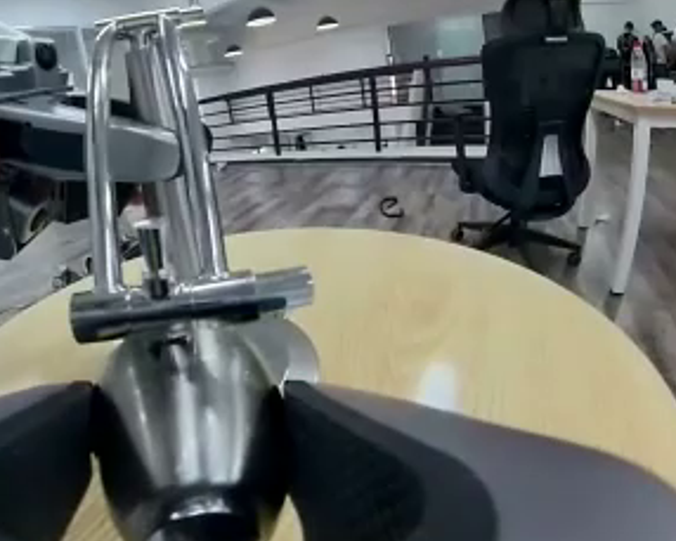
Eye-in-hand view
Calculate the distance from pixel x=334, y=265 to the round table at x=490, y=324. Spell it out.
Seven inches.

The round table at x=490, y=324: less than 7 inches from camera?
No.

Estimate how far from the lens pixel x=450, y=346 is. Spell it out.
Twelve inches.

Straight-line distance, pixel x=362, y=209 to pixel x=287, y=180? Spell it out.
Forty-seven inches.

What's the front-to-back distance from pixel x=362, y=209 to pixel x=287, y=180, relative to the camera? Spell it out.
Thirty-five inches.

Who is nearer to the camera, pixel x=379, y=152 or pixel x=268, y=244?
Pixel x=268, y=244.

whats closer to the camera pixel x=36, y=126 or pixel x=334, y=265
Pixel x=36, y=126.

How much is the distance from pixel x=36, y=126 to pixel x=450, y=346? Spell it out.
Thirteen inches.

